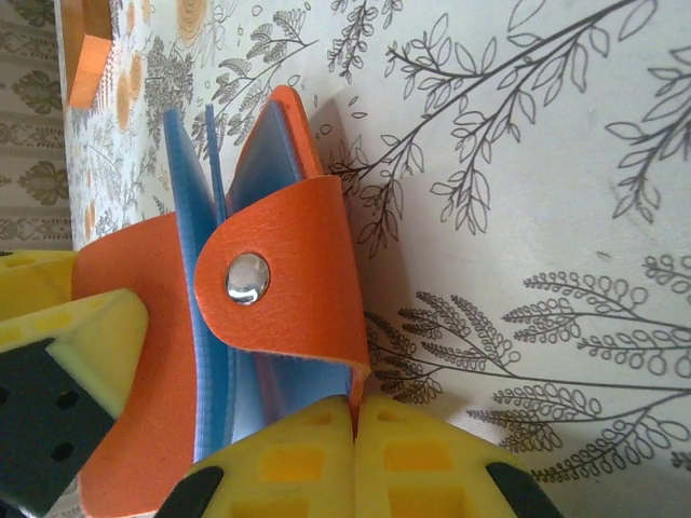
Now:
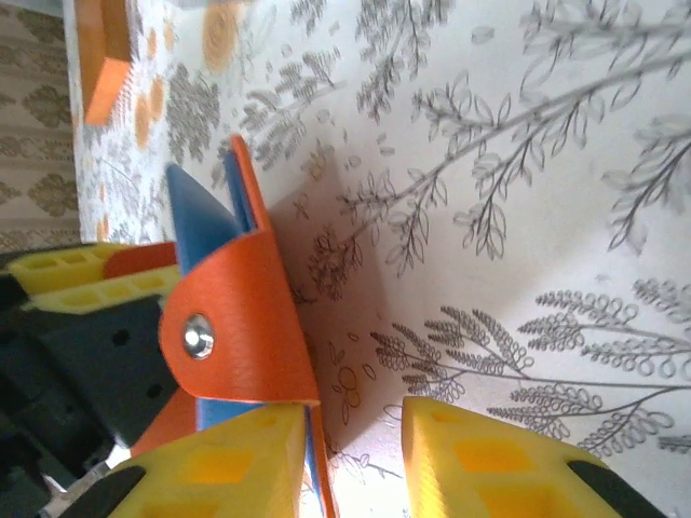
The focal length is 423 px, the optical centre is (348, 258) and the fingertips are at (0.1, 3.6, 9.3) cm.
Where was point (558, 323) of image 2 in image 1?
[550, 310]
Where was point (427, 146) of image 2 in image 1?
[402, 105]
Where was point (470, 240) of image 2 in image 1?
[449, 212]
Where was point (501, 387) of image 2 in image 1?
[483, 387]
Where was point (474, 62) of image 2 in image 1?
[455, 0]
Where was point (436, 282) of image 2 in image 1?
[411, 263]
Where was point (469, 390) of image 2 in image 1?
[446, 388]
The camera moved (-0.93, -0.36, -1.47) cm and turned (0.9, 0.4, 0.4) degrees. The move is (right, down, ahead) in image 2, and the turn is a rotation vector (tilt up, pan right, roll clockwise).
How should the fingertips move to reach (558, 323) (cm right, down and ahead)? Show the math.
Match in image 1: (550, 310)
Lens distortion: small
With the camera's turn undone = (550, 310) rotated by (-0.9, -0.4, -0.4) degrees = (547, 315)
Parallax in x = 547 − 558 = -11 px
Pixels from centre = 547 − 348 = 199 px
Depth = (focal length × move right − pixels from centre × move ahead) ÷ parallax = (423 × (-0.93) − 199 × (-1.47)) ÷ (-11) = (-393.39 − (-292.53)) ÷ (-11) = -100.86 ÷ (-11) = 9.2 cm
Right of the camera = (x − centre x) × depth ÷ focal length = (558 − 348) × 9.2 ÷ 423 = 4.6 cm
Down from the camera = (y − centre y) × depth ÷ focal length = (323 − 258) × 9.2 ÷ 423 = 1.4 cm
Offset = (right, down, depth) − fingertips = (4.6, 1.4, 9.2) − (0.1, 3.6, 9.3) = (4.5, -2.2, -0.1) cm
Would the fingertips close on that exact spot? no
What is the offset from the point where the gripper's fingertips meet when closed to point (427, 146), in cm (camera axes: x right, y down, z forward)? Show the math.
Match in image 1: (402, 105)
Lens distortion: small
With the camera's turn undone = (402, 105) rotated by (-0.9, -0.4, -0.4) degrees = (398, 112)
Parallax in y = 112 − 146 = -34 px
Pixels from centre = 112 − 258 = -146 px
Depth = (focal length × move down − pixels from centre × move ahead) ÷ parallax = (423 × (-0.36) − (-146) × (-1.47)) ÷ (-34) = (-152.28 − 214.62) ÷ (-34) = -366.9 ÷ (-34) = 10.8 cm
Right of the camera = (x − centre x) × depth ÷ focal length = (427 − 348) × 10.8 ÷ 423 = 2.0 cm
Down from the camera = (y − centre y) × depth ÷ focal length = (146 − 258) × 10.8 ÷ 423 = -2.9 cm
Offset = (right, down, depth) − fingertips = (2.0, -2.9, 10.8) − (0.1, 3.6, 9.3) = (1.9, -6.5, 1.5) cm
Would the fingertips close on that exact spot? no
